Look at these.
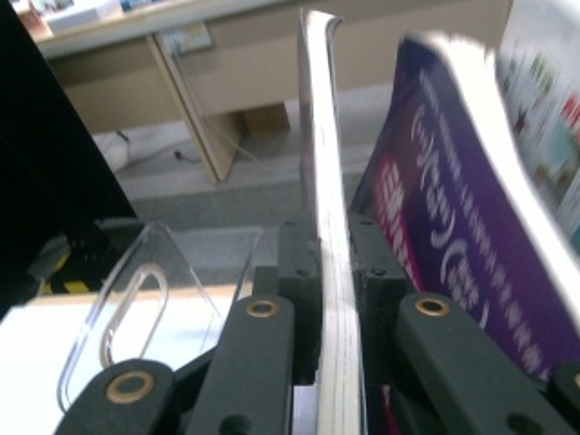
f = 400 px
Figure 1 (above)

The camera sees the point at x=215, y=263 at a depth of 0.32 m.
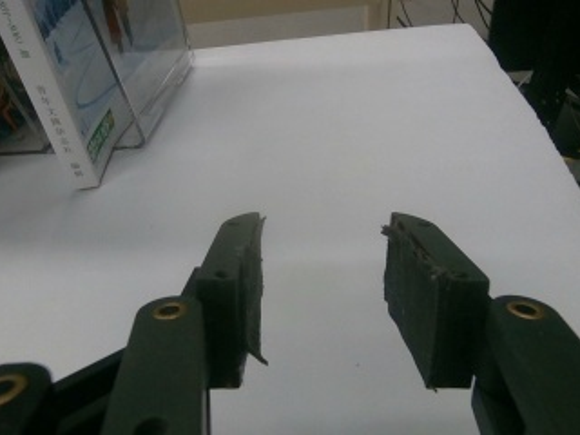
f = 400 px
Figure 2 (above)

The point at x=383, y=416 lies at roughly 0.15 m from the camera.
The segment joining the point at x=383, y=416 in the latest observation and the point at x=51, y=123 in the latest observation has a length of 0.23 m.
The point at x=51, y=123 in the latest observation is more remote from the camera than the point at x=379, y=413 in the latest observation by 0.07 m.
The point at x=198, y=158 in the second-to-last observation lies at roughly 1.99 m from the camera.
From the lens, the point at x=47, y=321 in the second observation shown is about 0.19 m away.
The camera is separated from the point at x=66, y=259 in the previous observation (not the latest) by 1.53 m.
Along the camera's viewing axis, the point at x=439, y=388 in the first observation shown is 0.06 m out.
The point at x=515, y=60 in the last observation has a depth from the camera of 1.26 m.
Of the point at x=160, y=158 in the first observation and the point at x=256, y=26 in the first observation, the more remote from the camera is the point at x=160, y=158 in the first observation.
